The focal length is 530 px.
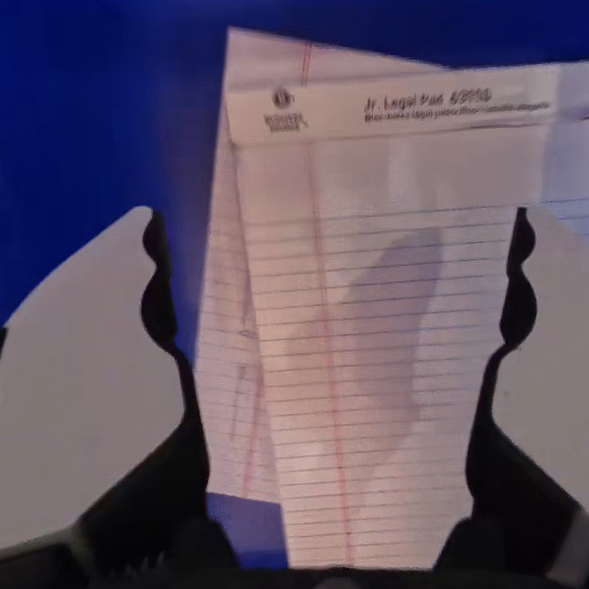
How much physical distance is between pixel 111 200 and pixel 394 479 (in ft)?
0.527

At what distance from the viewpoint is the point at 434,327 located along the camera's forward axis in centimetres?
20.7

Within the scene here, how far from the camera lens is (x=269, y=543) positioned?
24.8 centimetres

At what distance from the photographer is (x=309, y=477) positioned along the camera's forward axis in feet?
0.776

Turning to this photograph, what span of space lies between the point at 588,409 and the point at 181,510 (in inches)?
2.26

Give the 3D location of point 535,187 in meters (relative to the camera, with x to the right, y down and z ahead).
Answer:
(0.088, -0.039, 0.184)

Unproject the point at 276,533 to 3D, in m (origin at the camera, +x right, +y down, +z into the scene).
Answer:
(-0.006, 0.103, 0.246)

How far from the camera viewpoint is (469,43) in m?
0.169

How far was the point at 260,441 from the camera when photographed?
0.234 m

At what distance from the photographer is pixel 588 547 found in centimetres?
6.1

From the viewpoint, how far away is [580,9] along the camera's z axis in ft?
0.525

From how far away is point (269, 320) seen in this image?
0.214m

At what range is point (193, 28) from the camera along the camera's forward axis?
175 mm

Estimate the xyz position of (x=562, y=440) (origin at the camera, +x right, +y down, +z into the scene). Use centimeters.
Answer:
(3.5, 1.9, 6.8)
